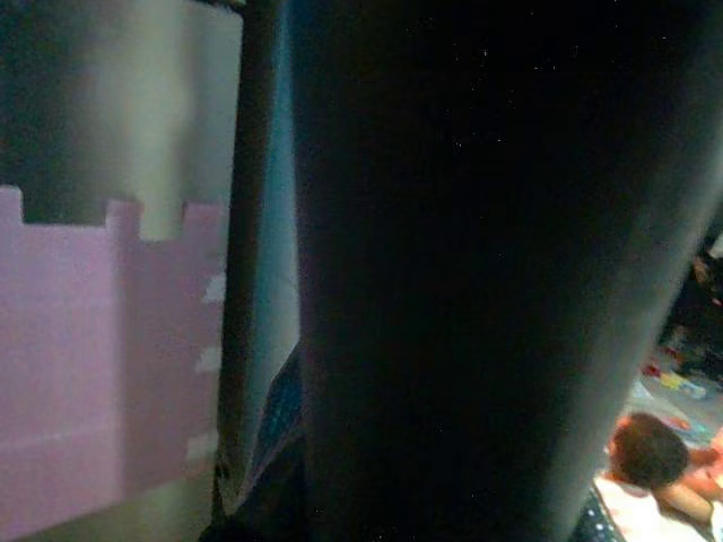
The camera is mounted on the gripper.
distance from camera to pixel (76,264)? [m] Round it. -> That's 0.46 m.
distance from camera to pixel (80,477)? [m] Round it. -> That's 0.53 m.
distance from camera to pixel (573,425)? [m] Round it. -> That's 0.06 m.
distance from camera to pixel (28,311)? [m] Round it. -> That's 0.45 m.
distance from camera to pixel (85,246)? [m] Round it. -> That's 0.46 m.
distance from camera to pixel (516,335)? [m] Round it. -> That's 0.06 m.
